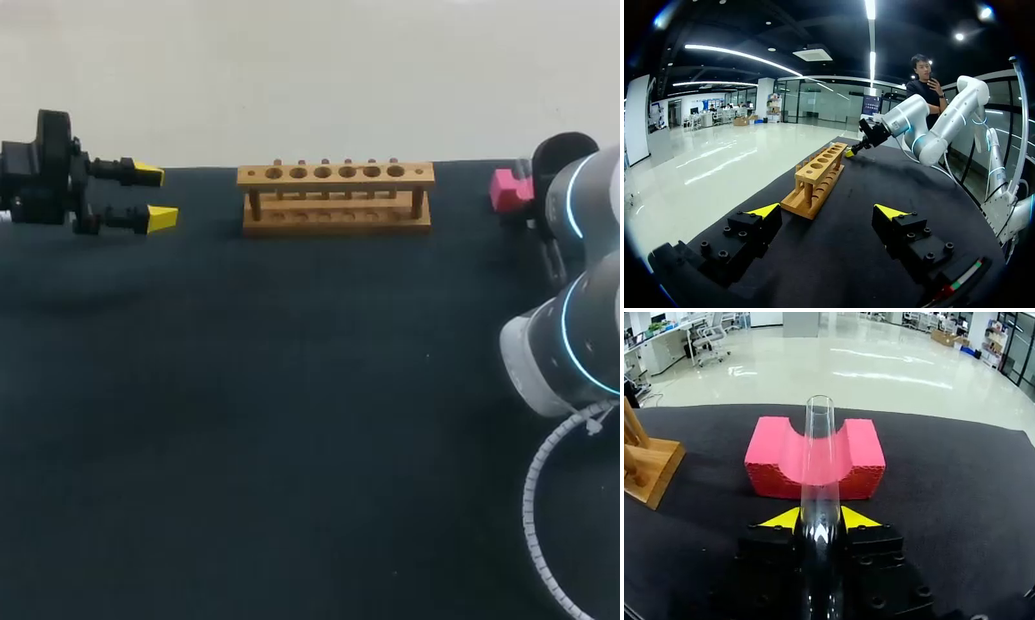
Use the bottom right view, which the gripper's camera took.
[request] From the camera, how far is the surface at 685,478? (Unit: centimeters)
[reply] ~12.6 cm
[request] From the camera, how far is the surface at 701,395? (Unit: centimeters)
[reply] ~159.8 cm
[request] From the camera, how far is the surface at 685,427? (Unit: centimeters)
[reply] ~16.2 cm
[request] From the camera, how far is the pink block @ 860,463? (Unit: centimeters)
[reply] ~10.3 cm
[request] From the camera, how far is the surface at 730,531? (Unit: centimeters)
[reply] ~10.7 cm
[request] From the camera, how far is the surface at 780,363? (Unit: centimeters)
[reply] ~211.6 cm
